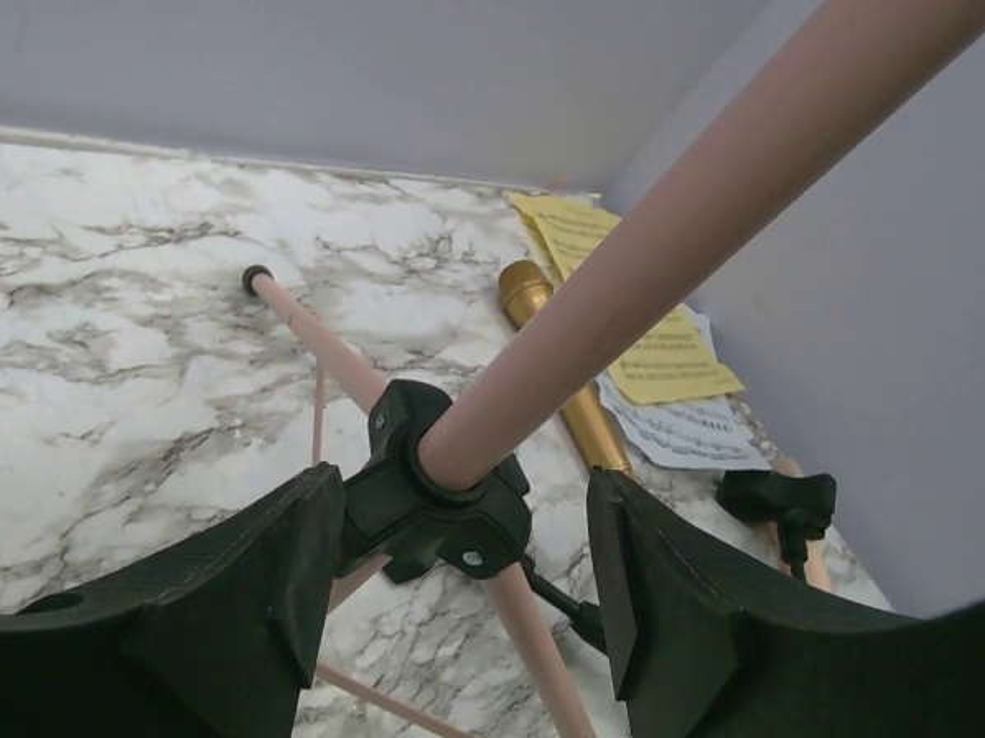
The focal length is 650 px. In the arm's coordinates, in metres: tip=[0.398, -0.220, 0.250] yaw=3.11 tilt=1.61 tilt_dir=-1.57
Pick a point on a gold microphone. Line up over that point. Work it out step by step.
Gold microphone: at (526, 289)
Spot straight below the gripper: (217, 736)
Gap right in the image: about 0.151 m
Gap up in the image: about 0.379 m
Image right, in the arm's axes = (cos(yaw), sin(yaw)) = (cos(3.11), sin(3.11)) = (-1.000, 0.032)
Image up, in the arm's axes = (-sin(yaw), cos(yaw)) = (-0.032, -1.000)
Move = gap right * image right + gap up * image up = 0.151 * (-1.000, 0.032) + 0.379 * (-0.032, -1.000) = (-0.163, -0.374) m
Goal = tip + move = (0.398, -0.220) + (-0.163, -0.374) = (0.235, -0.594) m
Distance to move = sqrt((-0.163)^2 + (-0.374)^2) = 0.408 m
Lined up before the move (within 0.02 m)? 0.408 >= 0.02, so no
